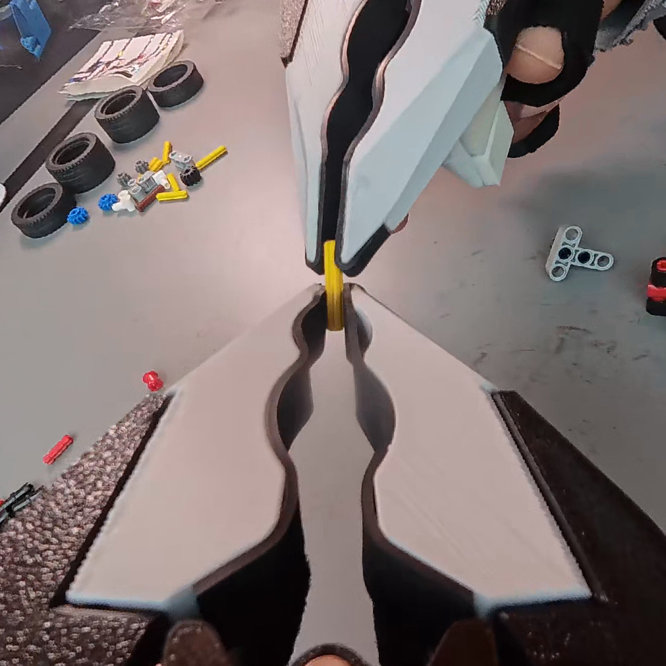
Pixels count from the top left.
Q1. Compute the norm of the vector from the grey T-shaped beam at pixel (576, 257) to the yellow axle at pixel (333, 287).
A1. 0.129 m

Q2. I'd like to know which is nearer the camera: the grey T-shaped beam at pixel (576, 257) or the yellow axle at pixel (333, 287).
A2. the yellow axle

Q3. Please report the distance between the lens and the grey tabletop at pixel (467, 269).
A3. 0.244 m

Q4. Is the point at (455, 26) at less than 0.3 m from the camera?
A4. yes

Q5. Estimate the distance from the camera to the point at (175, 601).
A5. 0.063 m

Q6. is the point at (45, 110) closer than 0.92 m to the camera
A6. yes

